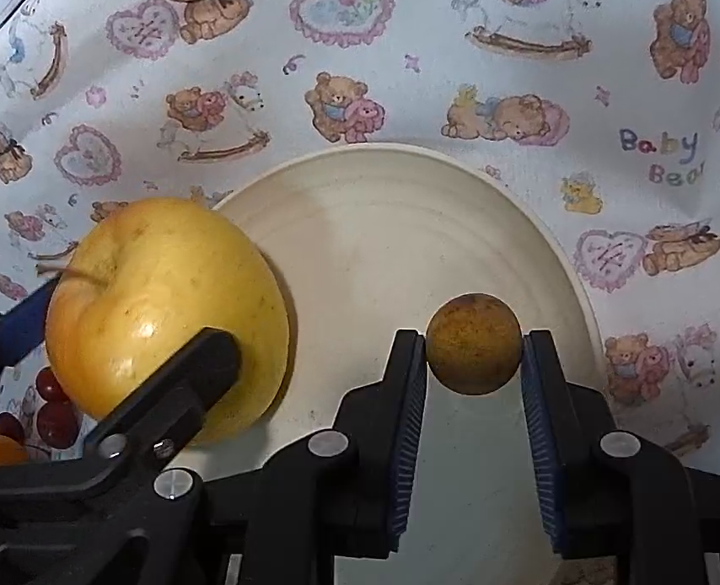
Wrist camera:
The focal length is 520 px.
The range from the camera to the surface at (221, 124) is 7.8 inches.
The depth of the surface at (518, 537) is 5.2 inches.
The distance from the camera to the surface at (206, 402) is 5.4 inches.
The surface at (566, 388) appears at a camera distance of 3.6 inches.
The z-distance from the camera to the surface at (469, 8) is 5.8 inches.
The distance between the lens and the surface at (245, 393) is 6.4 inches.
